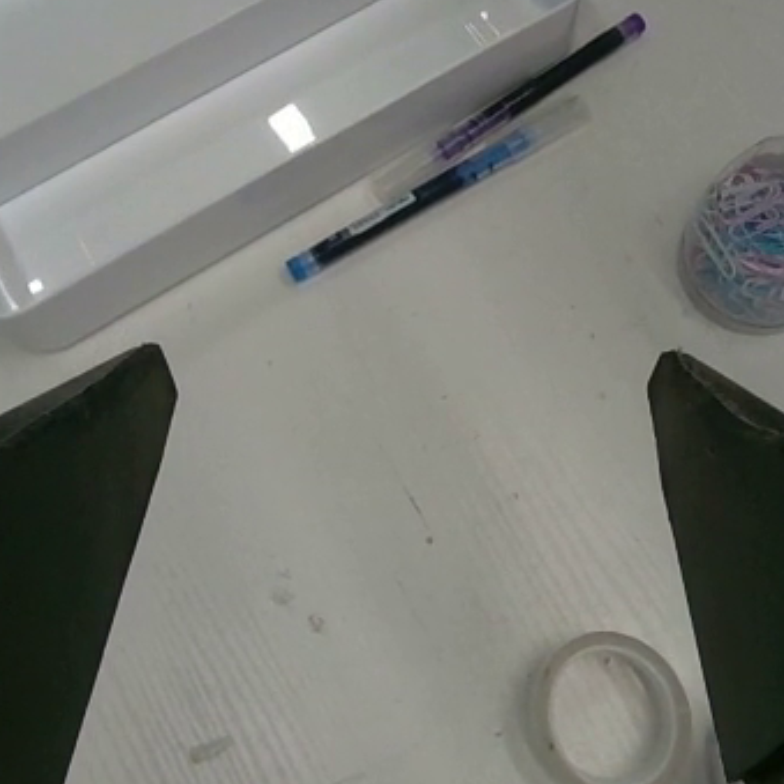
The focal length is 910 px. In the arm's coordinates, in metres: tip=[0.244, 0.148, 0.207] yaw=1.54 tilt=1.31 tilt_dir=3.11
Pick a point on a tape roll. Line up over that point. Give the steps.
Tape roll: pixel (644, 780)
Going straight down, the gripper lands at: (423, 538)
Gap right in the picture: about 0.071 m
Gap up in the picture: about -0.076 m
Picture right, in the arm's axes = (cos(yaw), sin(yaw)) = (cos(1.54), sin(1.54)) = (0.031, 1.000)
Picture up, in the arm's axes = (-sin(yaw), cos(yaw)) = (-1.000, 0.031)
Move = gap right * picture right + gap up * picture up = 0.071 * (0.031, 1.000) + (-0.076) * (-1.000, 0.031) = (0.078, 0.069) m
Goal = tip + move = (0.244, 0.148) + (0.078, 0.069) = (0.322, 0.217) m
Length of the move = sqrt(0.078^2 + 0.069^2) = 0.104 m
Lined up to begin with (within 0.02 m)? 0.104 >= 0.02, so no
